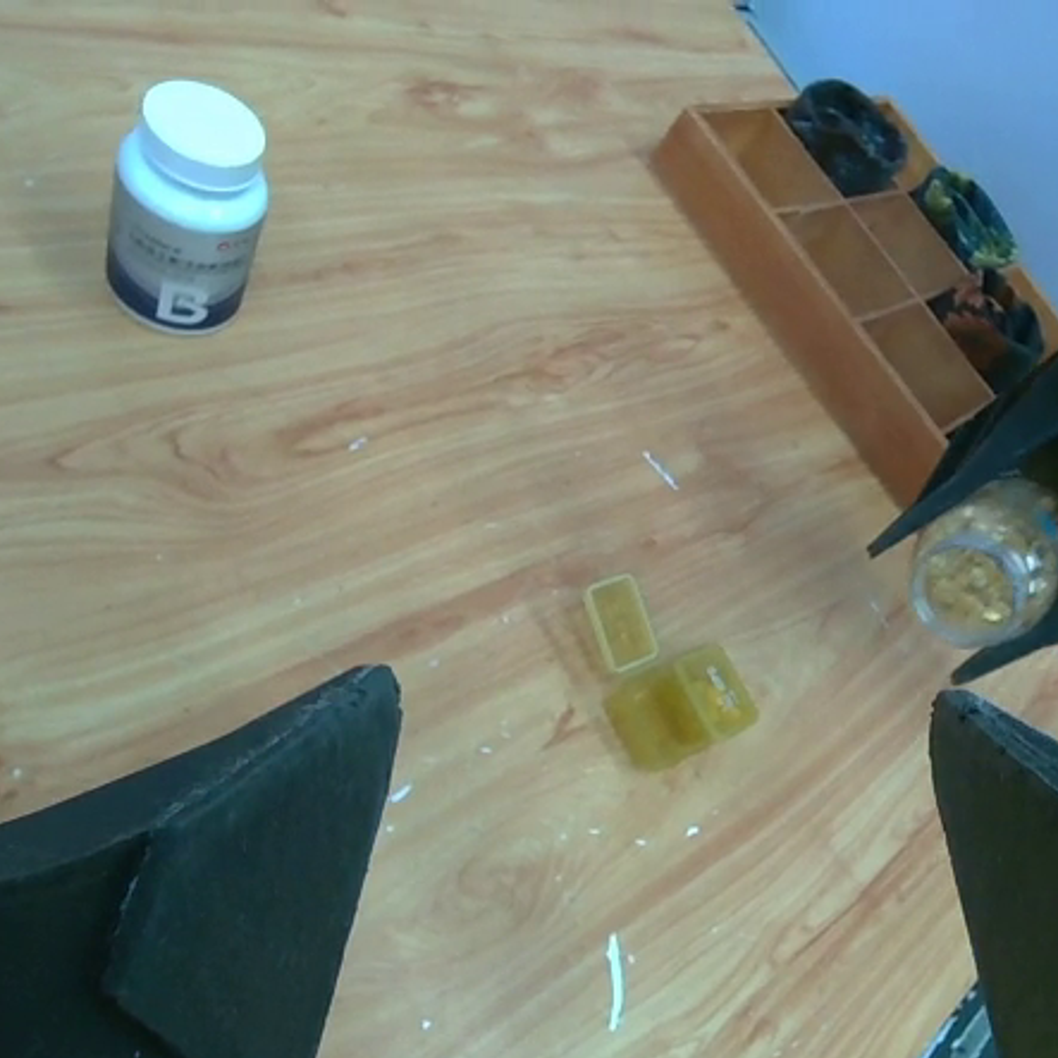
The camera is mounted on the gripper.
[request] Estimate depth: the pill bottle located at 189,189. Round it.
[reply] 13 inches
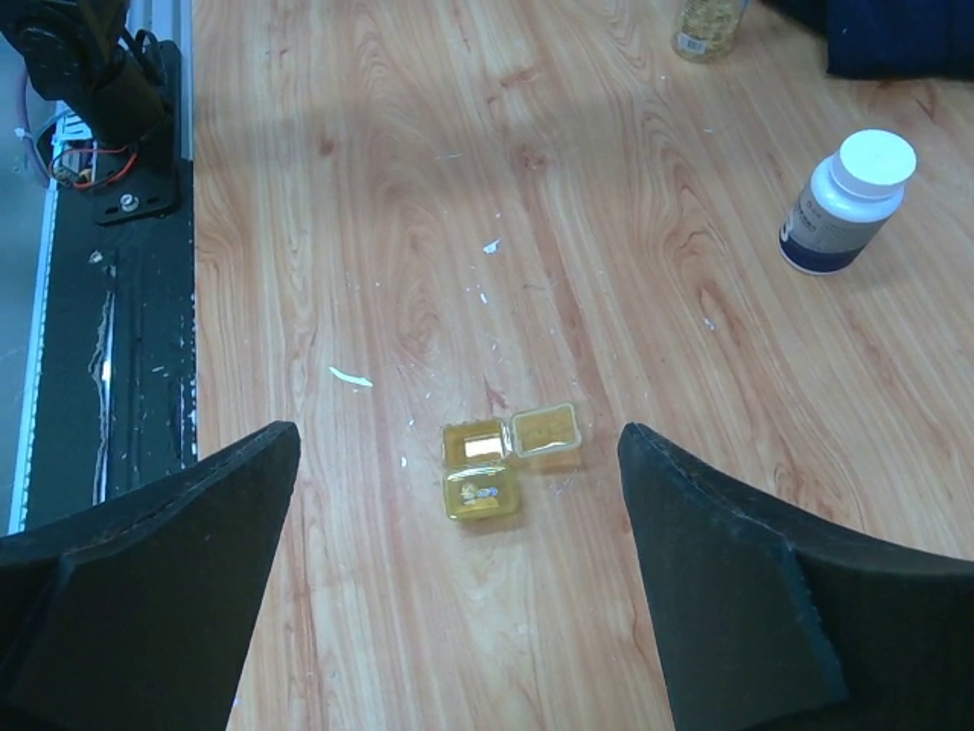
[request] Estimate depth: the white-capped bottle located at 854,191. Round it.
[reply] 13 inches
